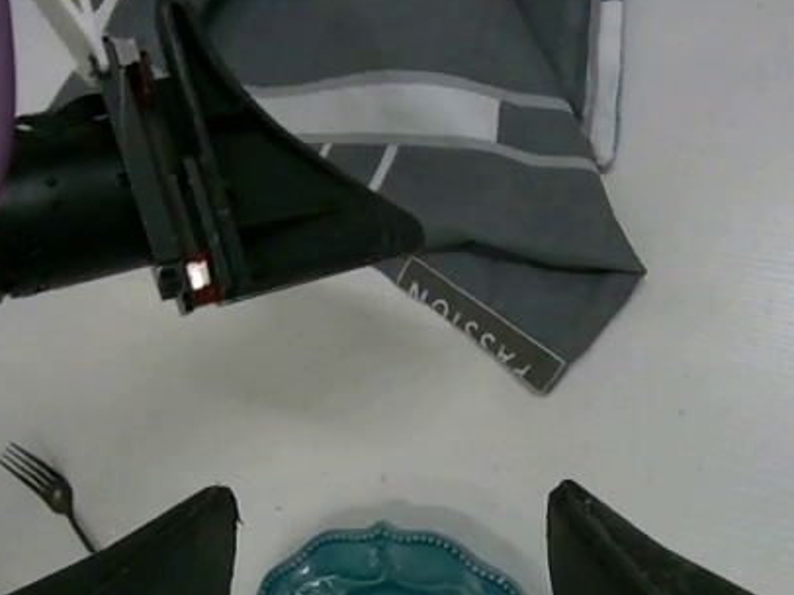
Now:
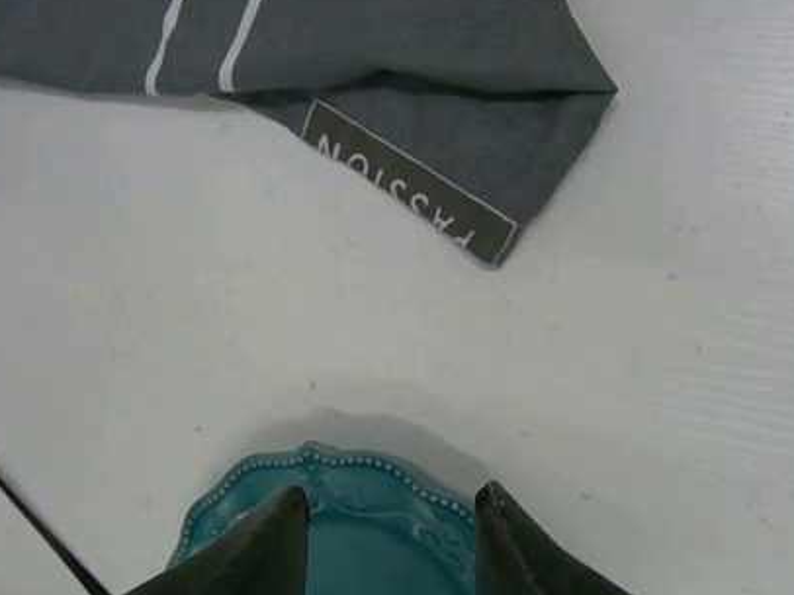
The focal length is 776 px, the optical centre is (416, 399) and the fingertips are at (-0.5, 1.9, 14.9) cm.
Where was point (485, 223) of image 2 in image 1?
[539, 359]
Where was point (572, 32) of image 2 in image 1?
[614, 228]
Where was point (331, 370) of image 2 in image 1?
[400, 467]
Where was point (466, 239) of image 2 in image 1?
[523, 371]
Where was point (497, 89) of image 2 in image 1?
[556, 263]
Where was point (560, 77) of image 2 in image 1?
[603, 259]
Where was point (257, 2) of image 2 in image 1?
[378, 183]
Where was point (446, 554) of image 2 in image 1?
out of view
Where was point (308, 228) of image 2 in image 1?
[393, 352]
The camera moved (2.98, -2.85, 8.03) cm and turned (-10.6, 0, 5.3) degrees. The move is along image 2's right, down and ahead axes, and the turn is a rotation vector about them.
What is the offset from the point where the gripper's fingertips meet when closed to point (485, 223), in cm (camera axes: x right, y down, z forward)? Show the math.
In image 1: (539, 359)
Lens distortion: small
With the camera's turn undone = (539, 359) rotated by (10.6, 0, -5.3) degrees = (531, 200)
Shift in x = 531 − 485 = 46 px
Pixels from centre = 531 − 416 = 115 px
Depth = (focal length × move right − pixels from centre × move ahead) ÷ shift = (776 × 2.98 − 115 × 8.03) ÷ 46 = (2312.48 − 923.45) ÷ 46 = 1389.03 ÷ 46 = 30.2 cm
Right of the camera = (x − centre x) × depth ÷ focal length = (485 − 416) × 30.2 ÷ 776 = 2.7 cm
Down from the camera = (y − centre y) × depth ÷ focal length = (223 − 399) × 30.2 ÷ 776 = -6.8 cm
From the fingertips = (right, down, depth) − fingertips = (2.7, -6.8, 30.2) − (-0.5, 1.9, 14.9) = (3.2, -8.7, 15.3) cm
If I closed now, would that point be between the fingertips? no
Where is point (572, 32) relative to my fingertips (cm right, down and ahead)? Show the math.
In image 1: (614, 228)
Lens distortion: small
With the camera's turn undone = (614, 228) rotated by (10.6, 0, -5.3) degrees = (602, 50)
Shift in x = 602 − 572 = 30 px
Pixels from centre = 602 − 416 = 186 px
Depth = (focal length × move right − pixels from centre × move ahead) ÷ shift = (776 × 2.98 − 186 × 8.03) ÷ 30 = (2312.48 − 1493.58) ÷ 30 = 818.9 ÷ 30 = 27.3 cm
Right of the camera = (x − centre x) × depth ÷ focal length = (572 − 416) × 27.3 ÷ 776 = 5.5 cm
Down from the camera = (y − centre y) × depth ÷ focal length = (32 − 399) × 27.3 ÷ 776 = -12.9 cm
From the fingertips = (right, down, depth) − fingertips = (5.5, -12.9, 27.3) − (-0.5, 1.9, 14.9) = (6.0, -14.8, 12.4) cm
If I closed now, would that point be between the fingertips? no
